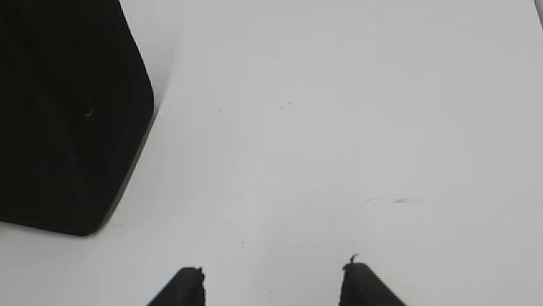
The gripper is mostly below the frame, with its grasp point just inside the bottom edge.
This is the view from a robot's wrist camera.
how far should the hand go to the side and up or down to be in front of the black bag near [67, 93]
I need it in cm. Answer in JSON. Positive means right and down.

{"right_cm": -14.3, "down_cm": -1.1}

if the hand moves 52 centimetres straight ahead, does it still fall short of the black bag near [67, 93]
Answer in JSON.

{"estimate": false}

